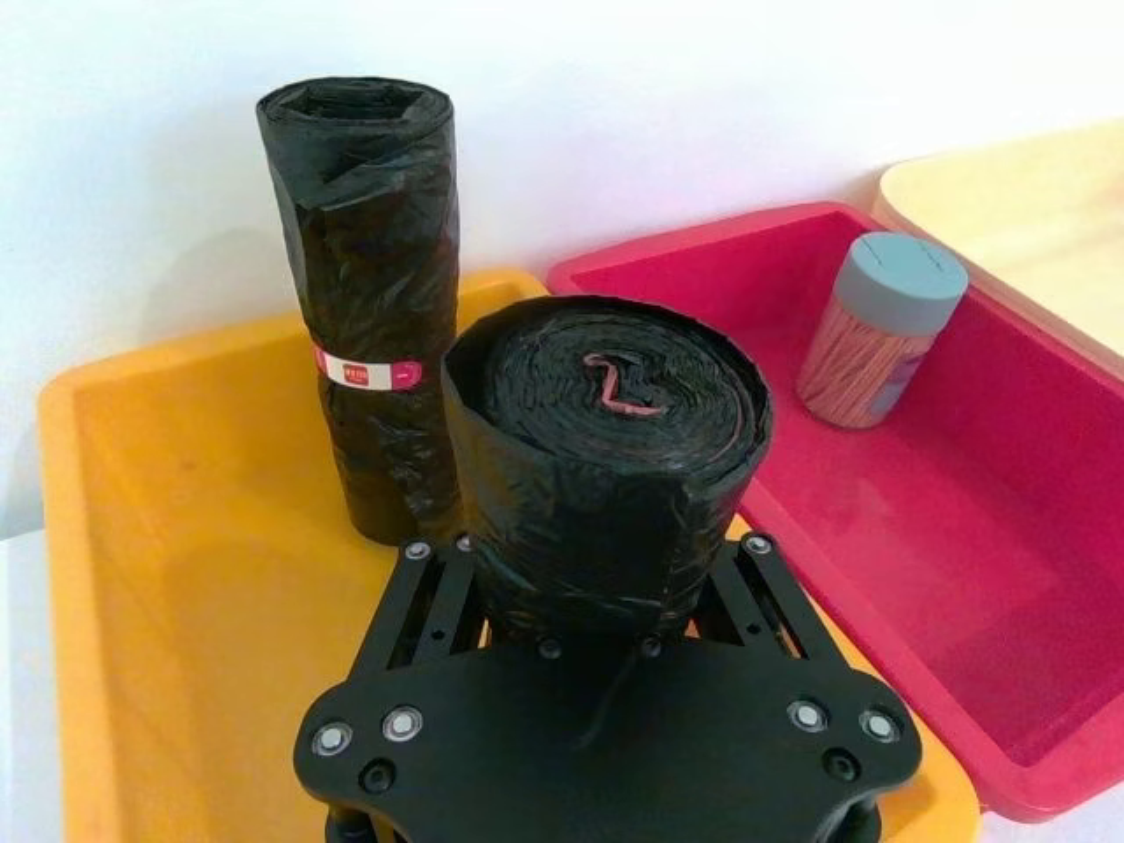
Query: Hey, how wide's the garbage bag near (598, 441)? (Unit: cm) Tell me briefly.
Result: Roughly 4.6 cm.
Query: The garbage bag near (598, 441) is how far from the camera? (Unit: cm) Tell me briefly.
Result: 10.3 cm or so.
